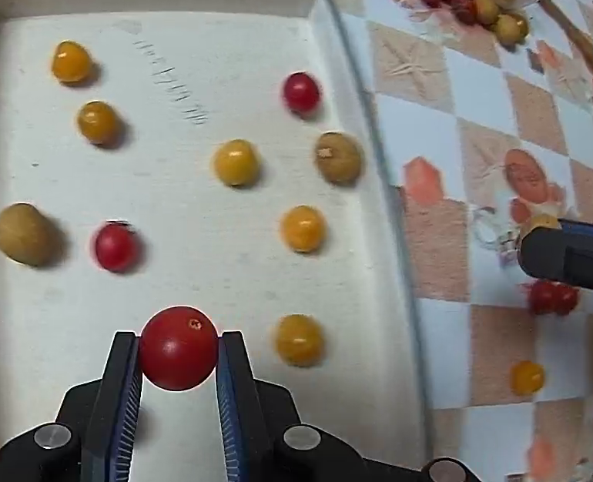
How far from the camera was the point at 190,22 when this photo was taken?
25.9 cm

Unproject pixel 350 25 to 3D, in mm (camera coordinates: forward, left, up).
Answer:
(308, -44, 148)

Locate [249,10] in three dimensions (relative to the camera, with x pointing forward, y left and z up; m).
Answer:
(0.275, 0.024, 0.145)

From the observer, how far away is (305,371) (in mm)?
230

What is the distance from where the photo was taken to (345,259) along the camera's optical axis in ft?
0.83

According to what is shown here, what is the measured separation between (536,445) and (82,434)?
31.1cm

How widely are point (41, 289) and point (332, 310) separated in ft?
0.47

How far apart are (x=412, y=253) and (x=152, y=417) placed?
16.9cm

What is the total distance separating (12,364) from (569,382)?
359 millimetres

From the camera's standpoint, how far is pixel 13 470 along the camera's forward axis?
5.8 cm

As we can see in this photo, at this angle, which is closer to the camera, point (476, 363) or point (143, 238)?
point (143, 238)

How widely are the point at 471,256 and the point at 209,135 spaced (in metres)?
0.18

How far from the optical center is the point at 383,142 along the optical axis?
0.29 m

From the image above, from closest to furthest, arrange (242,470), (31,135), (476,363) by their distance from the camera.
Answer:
(242,470) → (31,135) → (476,363)

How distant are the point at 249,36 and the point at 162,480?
0.25 m

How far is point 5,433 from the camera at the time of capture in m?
0.17

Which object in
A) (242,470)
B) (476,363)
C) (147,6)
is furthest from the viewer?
(476,363)

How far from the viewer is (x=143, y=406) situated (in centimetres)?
19.7

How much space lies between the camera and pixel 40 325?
0.19 meters

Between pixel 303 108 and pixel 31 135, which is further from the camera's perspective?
pixel 303 108

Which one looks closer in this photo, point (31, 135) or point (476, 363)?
point (31, 135)

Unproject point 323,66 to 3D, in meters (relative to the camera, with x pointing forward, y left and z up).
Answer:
(0.283, -0.020, 0.107)

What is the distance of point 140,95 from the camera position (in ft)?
0.77
